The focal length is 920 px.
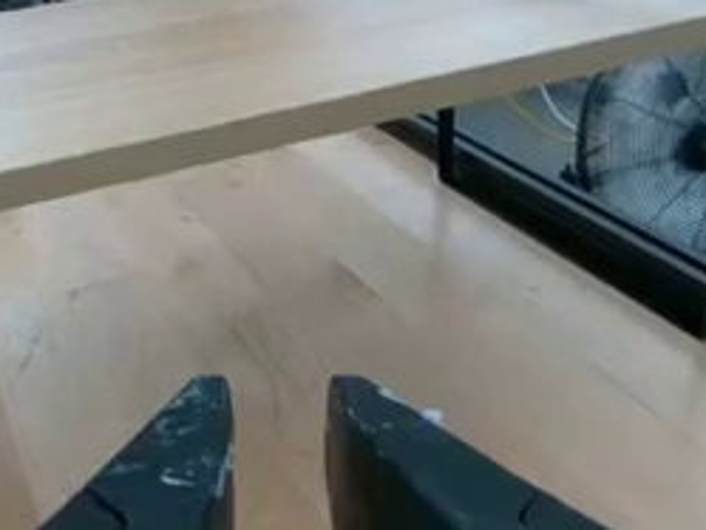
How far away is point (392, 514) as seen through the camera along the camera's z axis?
3.23 inches

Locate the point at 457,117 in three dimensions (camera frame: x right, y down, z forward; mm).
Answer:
(63, -93, 596)

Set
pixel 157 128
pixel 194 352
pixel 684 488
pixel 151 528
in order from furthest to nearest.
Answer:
1. pixel 194 352
2. pixel 684 488
3. pixel 157 128
4. pixel 151 528

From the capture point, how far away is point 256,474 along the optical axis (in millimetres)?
351

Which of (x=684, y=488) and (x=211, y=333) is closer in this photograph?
(x=684, y=488)

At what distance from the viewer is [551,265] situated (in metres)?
0.492

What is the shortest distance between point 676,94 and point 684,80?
34mm

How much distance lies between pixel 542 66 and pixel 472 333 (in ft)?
0.491

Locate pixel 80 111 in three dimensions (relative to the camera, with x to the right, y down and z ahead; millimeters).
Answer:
(-88, -49, 285)

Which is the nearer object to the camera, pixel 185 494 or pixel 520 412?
pixel 185 494

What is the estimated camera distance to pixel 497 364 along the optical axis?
0.417 metres

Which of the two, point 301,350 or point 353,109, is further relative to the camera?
point 301,350

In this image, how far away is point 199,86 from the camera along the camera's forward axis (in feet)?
0.996

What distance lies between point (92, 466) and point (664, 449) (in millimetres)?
218

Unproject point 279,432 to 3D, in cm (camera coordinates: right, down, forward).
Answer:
(-3.1, 6.8, 37.4)

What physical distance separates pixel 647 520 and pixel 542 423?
0.057 meters

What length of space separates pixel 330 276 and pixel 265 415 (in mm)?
120

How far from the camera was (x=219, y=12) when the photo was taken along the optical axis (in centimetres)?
39.3

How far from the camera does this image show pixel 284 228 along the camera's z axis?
0.537 m

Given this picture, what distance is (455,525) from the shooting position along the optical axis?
0.071 meters

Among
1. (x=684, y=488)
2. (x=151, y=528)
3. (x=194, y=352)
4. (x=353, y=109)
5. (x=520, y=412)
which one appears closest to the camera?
(x=151, y=528)

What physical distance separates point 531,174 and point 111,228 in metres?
0.247

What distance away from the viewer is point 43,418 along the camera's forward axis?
0.378 meters
